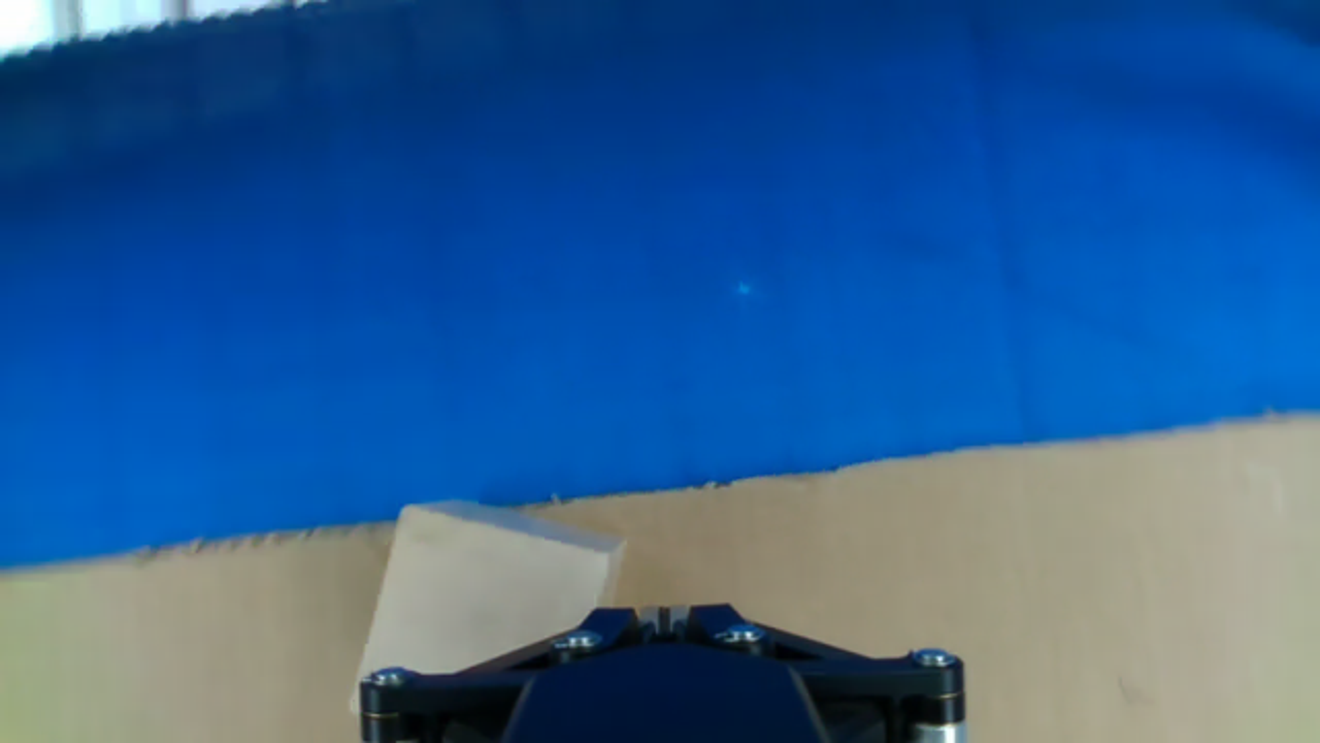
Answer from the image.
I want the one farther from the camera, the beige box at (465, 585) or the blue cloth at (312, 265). the blue cloth
